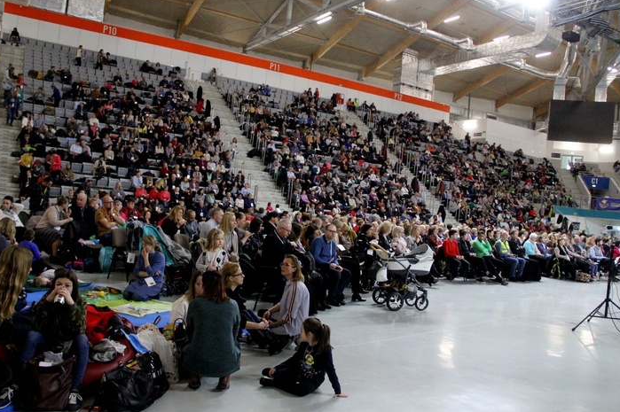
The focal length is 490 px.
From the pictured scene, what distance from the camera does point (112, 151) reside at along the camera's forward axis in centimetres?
1274

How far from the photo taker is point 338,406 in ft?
11.9

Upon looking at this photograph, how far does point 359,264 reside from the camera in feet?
26.4

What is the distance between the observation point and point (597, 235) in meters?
26.0

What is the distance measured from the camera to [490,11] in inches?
826

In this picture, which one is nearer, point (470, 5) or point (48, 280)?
point (48, 280)

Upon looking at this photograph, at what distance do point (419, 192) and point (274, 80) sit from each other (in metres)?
9.07

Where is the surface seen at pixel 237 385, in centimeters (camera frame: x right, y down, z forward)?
(-58, 143, 389)

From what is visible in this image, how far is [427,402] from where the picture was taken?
3.83 meters

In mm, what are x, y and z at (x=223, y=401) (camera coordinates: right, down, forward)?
(-630, 1421, 3552)

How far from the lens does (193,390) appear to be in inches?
147

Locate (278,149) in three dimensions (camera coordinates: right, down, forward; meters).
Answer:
(-1.11, -2.03, 17.48)

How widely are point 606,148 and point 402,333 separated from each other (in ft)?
111

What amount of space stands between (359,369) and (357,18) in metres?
19.0

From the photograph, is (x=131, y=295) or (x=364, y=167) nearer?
(x=131, y=295)

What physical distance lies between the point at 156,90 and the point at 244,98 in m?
3.92

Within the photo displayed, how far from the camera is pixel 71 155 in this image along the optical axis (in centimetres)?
1218

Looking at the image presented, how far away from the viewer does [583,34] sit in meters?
17.5

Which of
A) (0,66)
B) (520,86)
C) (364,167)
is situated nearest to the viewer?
(0,66)

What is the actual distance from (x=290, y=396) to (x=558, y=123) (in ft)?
53.8

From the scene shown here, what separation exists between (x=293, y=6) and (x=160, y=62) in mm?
6215

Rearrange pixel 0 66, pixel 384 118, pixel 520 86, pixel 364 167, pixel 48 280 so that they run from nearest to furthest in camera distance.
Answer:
1. pixel 48 280
2. pixel 0 66
3. pixel 364 167
4. pixel 384 118
5. pixel 520 86

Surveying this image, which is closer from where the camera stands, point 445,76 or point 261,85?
point 261,85
